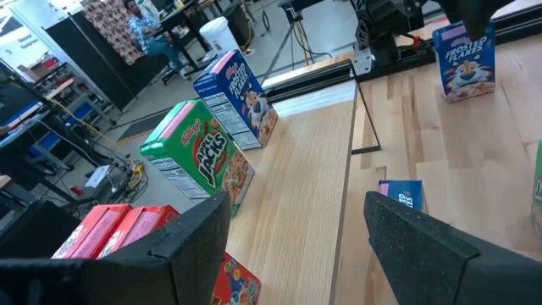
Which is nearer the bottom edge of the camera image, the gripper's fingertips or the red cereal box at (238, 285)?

the red cereal box at (238, 285)

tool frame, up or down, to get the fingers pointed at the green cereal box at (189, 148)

down

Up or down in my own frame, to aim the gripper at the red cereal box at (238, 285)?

down

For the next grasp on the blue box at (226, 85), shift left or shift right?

left

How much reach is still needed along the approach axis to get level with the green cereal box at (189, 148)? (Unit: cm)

16.4 centimetres

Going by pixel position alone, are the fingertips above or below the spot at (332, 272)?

above

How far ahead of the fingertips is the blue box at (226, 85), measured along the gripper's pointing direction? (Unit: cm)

25.1 centimetres

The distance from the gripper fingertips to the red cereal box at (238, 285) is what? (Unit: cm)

13.9 centimetres

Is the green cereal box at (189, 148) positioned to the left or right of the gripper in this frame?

left

